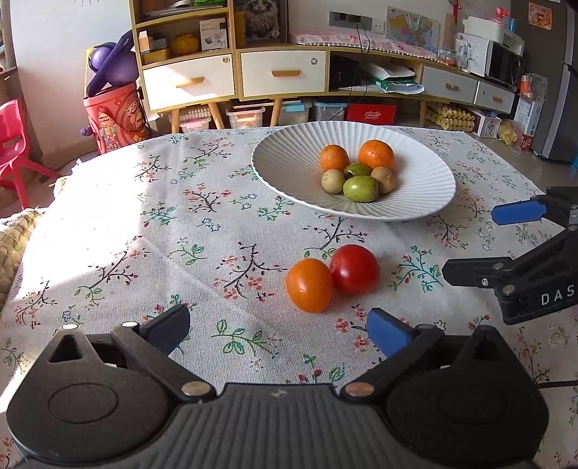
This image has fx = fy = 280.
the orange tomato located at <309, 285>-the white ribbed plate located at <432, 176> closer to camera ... the orange tomato
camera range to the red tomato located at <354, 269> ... 18.5 cm
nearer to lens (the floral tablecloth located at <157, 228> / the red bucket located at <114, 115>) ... the floral tablecloth
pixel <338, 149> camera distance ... 29.0 cm
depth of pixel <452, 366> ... 6.2 cm
